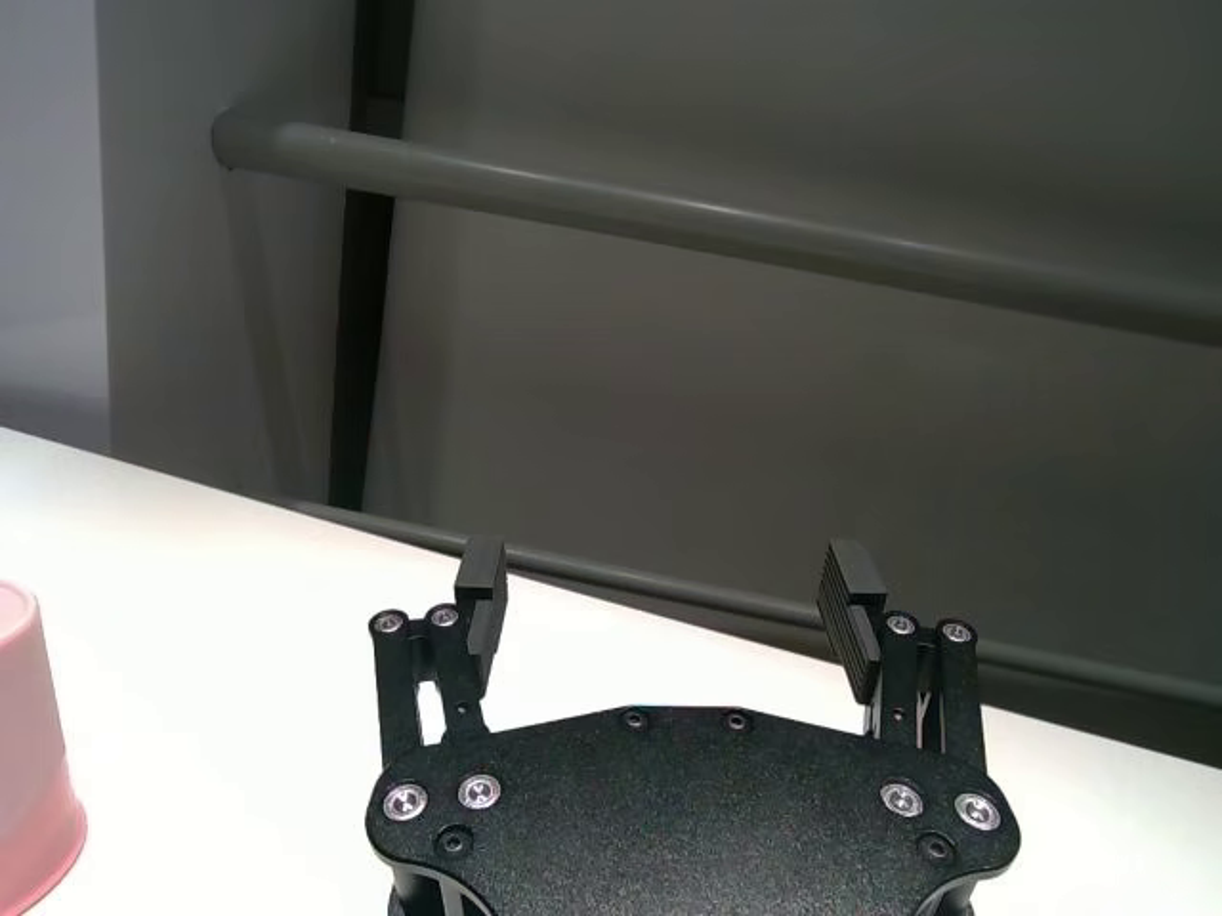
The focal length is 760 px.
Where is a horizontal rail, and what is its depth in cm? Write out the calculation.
Position in the image: (1138, 304)
Endpoints: (714, 251), (723, 203)
Apparent size = sqrt((723 - 714)^2 + (251 - 203)^2) = 49 px
True size ≈ 4.0 cm
Distance from the camera = focal length * true size / apparent size = 760 * 4.0 / 49 = 62.0 cm
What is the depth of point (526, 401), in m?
0.92
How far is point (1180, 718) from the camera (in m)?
0.91
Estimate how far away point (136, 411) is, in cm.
61.5
